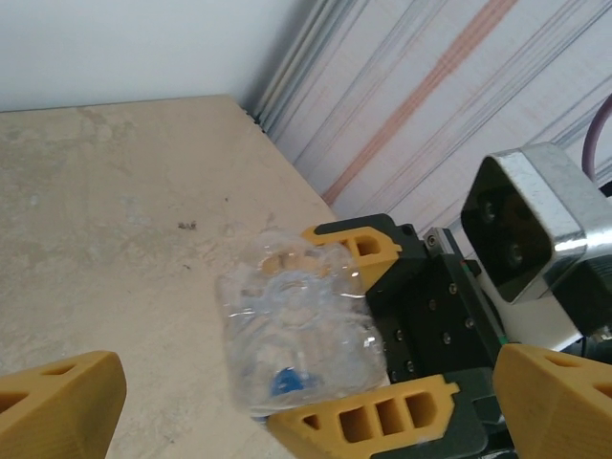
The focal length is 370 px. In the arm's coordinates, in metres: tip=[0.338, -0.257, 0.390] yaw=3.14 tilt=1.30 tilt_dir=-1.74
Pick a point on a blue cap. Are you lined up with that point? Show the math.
Blue cap: at (282, 382)
Where the gripper would land if it went straight down: (264, 393)
Offset right in the image ≈ 0.006 m
Offset up in the image ≈ 0.005 m
Image right, in the arm's axes = (cos(yaw), sin(yaw)) = (cos(3.14), sin(3.14)) = (-1.000, 0.002)
Image up, in the arm's axes = (-sin(yaw), cos(yaw)) = (-0.002, -1.000)
Move = offset right * image right + offset up * image up = 0.006 * (-1.000, 0.002) + 0.005 * (-0.002, -1.000) = (-0.006, -0.005) m
Target = tip + move = (0.338, -0.257) + (-0.006, -0.005) = (0.332, -0.262) m
Length of the move = sqrt((-0.006)^2 + (-0.005)^2) = 0.008 m
Lined up (within 0.02 m)? 0.008 < 0.02, so yes
